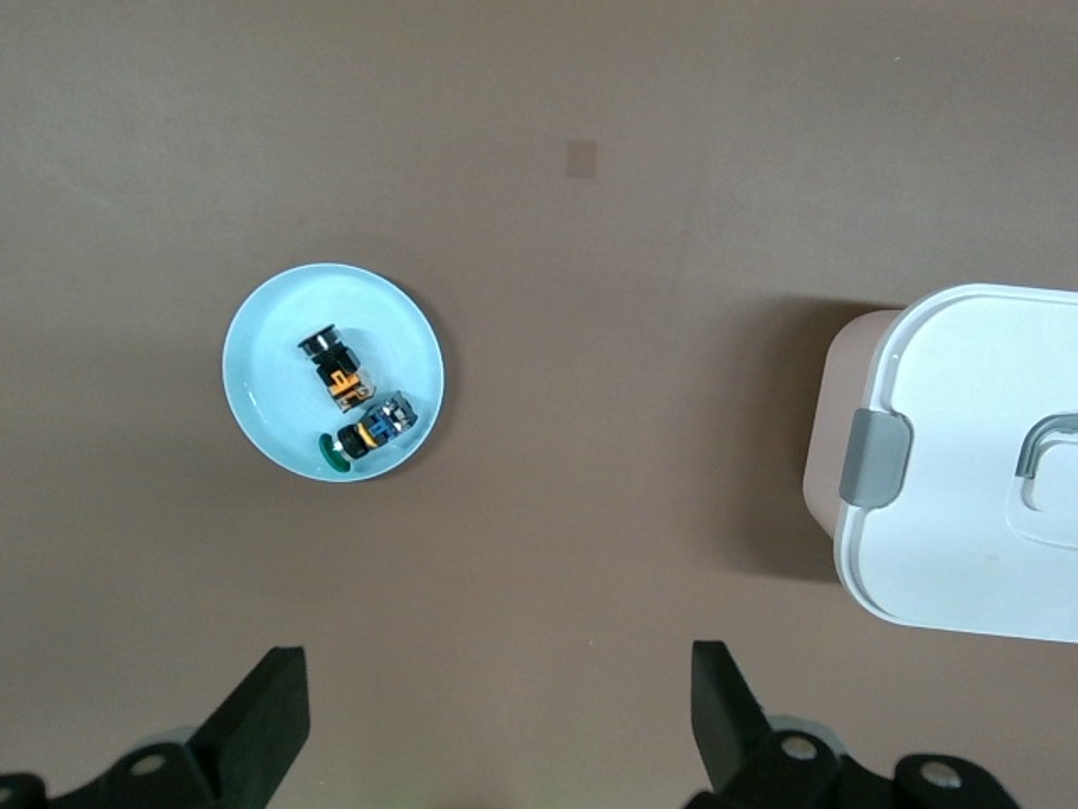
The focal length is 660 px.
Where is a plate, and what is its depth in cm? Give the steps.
Position in the image: (275, 385)
Edges: (223, 372), (445, 372)
Size in the image = 445 − 223 = 222 px
Physical size ≈ 18.9 cm
Distance = focal length × physical size ÷ size in the image = 660 × 18.9 ÷ 222 = 56.2 cm
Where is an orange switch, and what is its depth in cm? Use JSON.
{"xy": [339, 363], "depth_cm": 52.4}
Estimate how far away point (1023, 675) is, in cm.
62.7
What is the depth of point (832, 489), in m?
0.477
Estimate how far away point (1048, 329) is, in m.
0.410
